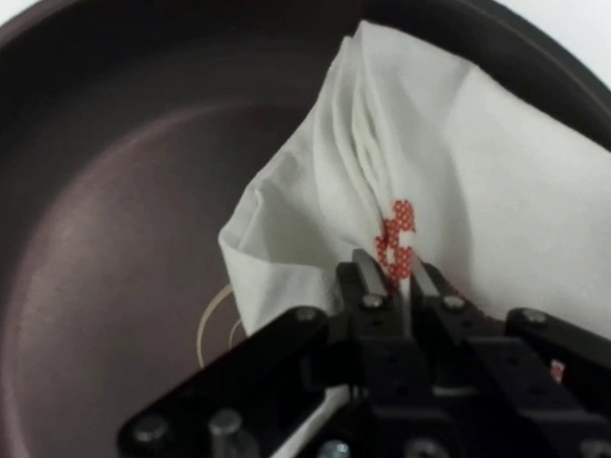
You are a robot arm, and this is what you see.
How far back from pixel (x=223, y=415) is pixel (x=496, y=157) along the optical axis in centimetres? Number only.
Answer:
6.9
How far back from pixel (x=432, y=395) is pixel (x=277, y=207) along the optical axis in centimetres? Number only.
Answer:
8.4
Check whether the distance from the camera to pixel (x=125, y=348) exceeds 10 centimetres.
Answer:
Yes.
Please tell me the depth of pixel (x=275, y=51) as seen from the camera. Answer in centimetres. Number only.
Answer:
19.8
